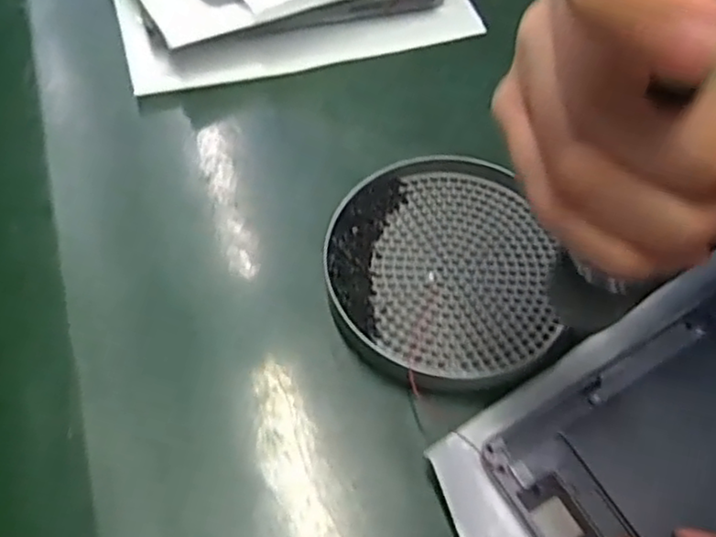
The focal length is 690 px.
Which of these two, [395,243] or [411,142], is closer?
[395,243]

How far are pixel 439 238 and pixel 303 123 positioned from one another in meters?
0.099

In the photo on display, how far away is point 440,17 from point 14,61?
9.50 inches

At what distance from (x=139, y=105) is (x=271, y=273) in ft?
0.384

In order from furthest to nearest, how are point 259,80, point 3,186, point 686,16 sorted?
point 259,80 → point 3,186 → point 686,16

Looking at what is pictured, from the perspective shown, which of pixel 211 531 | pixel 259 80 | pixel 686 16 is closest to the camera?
pixel 686 16

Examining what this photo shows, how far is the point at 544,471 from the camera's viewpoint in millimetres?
271

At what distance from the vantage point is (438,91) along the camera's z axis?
1.278 ft

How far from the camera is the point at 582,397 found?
0.935 ft

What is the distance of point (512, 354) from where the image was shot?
295 millimetres

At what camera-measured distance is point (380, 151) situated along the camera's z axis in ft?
1.178

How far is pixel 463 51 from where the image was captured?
1.339ft

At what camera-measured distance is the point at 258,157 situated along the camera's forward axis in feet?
1.158

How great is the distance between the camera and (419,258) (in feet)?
1.051

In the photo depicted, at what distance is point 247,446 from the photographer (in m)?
0.318

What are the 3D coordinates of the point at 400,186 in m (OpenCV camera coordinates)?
(0.021, -0.041, 0.342)

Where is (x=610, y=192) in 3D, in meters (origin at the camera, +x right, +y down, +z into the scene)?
(0.056, -0.017, 0.152)

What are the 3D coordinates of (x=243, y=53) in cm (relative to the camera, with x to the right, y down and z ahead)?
(-6.3, -11.9, 39.0)

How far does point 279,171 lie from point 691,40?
0.252 meters

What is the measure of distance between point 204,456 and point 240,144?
6.11 inches

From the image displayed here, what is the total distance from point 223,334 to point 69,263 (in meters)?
0.077

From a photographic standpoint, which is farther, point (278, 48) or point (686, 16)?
point (278, 48)

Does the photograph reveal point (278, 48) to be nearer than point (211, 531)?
No
